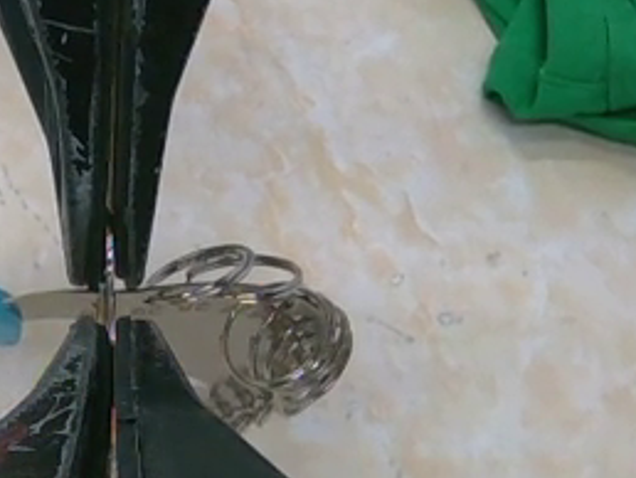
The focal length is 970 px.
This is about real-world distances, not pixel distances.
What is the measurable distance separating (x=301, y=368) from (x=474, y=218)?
22.6cm

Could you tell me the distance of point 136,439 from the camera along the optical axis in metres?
0.095

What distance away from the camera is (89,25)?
14.3 centimetres

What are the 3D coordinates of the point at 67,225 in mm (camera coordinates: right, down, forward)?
(-44, -2, 167)

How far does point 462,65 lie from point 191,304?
12.01 inches

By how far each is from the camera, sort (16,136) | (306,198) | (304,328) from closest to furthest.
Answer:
(304,328) < (16,136) < (306,198)

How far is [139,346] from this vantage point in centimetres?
12.7

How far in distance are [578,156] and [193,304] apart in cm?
31.0

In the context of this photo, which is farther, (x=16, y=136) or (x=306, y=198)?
(x=306, y=198)

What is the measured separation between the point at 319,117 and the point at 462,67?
82mm

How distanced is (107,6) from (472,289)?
0.934 ft

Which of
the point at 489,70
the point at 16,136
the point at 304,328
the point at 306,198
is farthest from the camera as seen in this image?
the point at 489,70

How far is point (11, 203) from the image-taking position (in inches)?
13.95

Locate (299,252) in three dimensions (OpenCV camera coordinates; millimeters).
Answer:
(-8, 5, 387)

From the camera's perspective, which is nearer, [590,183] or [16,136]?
[16,136]

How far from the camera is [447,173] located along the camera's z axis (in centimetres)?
43.0

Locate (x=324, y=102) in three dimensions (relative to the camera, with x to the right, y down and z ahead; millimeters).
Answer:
(2, -60, 426)

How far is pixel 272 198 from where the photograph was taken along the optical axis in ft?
1.295

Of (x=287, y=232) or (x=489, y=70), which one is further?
(x=489, y=70)

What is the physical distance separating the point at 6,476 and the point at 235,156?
31.9 centimetres

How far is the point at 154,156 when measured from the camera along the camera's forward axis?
6.38 inches

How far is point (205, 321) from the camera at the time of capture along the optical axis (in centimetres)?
19.1

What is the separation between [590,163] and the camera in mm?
460
